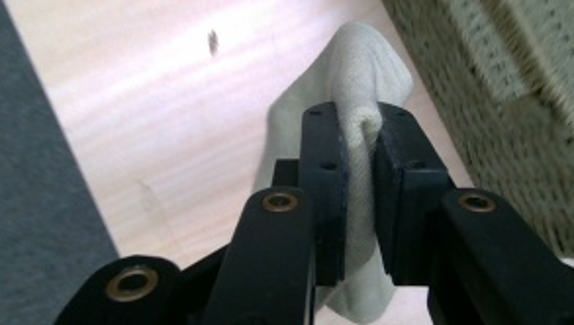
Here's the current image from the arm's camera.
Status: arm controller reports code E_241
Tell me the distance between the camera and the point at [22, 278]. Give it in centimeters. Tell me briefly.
About 94.7 cm from the camera.
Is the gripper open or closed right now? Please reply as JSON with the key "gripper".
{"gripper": "closed"}
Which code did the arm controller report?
E_241
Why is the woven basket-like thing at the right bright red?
It isn't red; it's olive-green.
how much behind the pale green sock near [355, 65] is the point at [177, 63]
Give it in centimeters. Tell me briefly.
I'd say 16.8 cm.
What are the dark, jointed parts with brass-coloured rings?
They are the fingers and linkages of a gripper.
